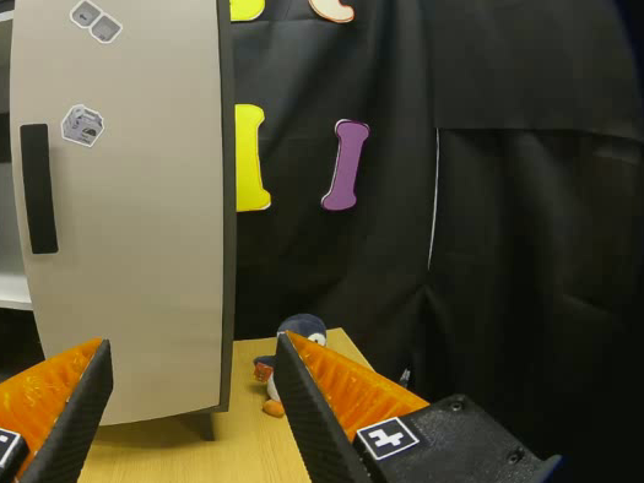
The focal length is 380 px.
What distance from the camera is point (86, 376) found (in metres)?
0.101

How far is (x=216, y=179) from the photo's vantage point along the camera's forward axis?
0.417m

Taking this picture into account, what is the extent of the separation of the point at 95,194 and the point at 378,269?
1027 millimetres

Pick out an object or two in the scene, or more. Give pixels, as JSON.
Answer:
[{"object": "small plush toy", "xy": [298, 326]}]

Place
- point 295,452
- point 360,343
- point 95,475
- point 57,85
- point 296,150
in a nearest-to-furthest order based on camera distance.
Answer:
point 57,85 → point 95,475 → point 295,452 → point 296,150 → point 360,343

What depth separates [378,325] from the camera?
4.402 ft

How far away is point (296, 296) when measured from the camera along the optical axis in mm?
1178

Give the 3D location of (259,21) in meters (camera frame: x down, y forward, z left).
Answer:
(-0.696, 0.864, 0.115)

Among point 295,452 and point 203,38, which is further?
point 295,452

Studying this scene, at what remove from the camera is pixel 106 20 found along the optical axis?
294 mm

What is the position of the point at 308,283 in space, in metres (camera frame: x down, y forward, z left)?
(0.150, 1.181, 0.039)

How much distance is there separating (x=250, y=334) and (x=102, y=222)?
0.871 meters

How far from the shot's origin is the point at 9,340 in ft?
1.610

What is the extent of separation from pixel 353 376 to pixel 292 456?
21.00 inches

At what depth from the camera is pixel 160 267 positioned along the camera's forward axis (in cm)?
41.2

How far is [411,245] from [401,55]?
2.348 ft

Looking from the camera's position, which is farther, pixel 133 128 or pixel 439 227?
pixel 439 227

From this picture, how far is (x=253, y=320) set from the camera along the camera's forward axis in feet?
3.737
